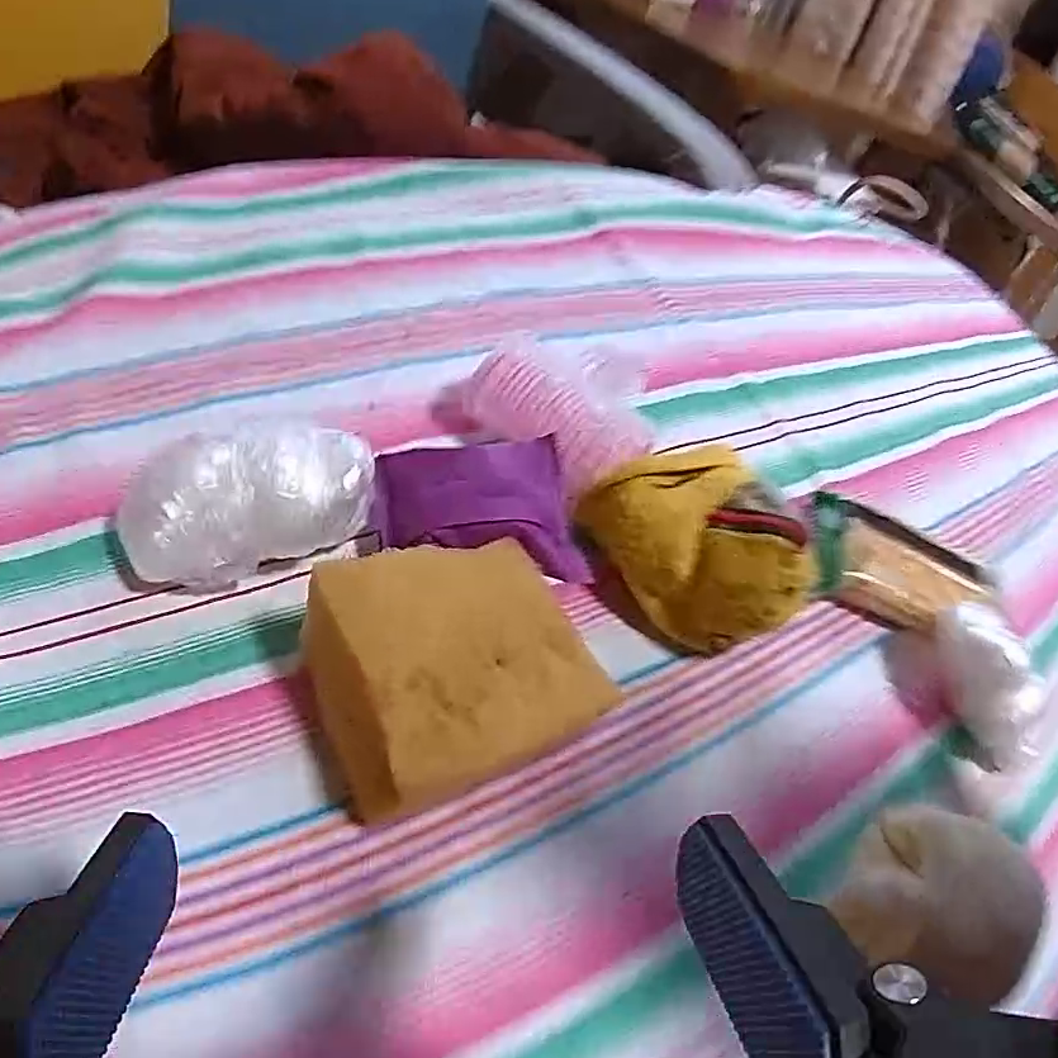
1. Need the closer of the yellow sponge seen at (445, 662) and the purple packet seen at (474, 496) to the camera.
The yellow sponge, by the look of it.
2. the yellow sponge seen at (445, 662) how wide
Roughly 7 cm.
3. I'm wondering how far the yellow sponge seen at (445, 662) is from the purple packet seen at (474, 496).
I'd say 6 cm.
